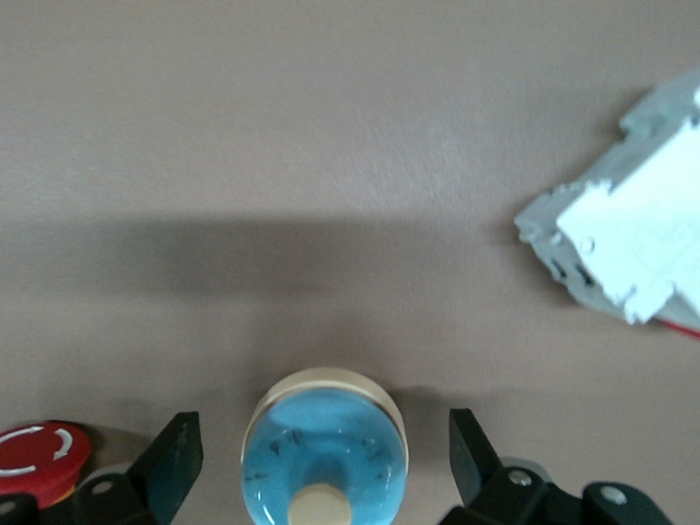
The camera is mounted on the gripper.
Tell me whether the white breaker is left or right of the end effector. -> Right
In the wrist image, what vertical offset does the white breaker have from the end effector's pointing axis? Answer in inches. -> Up by 2.9 in
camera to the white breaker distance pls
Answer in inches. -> 4.9 in
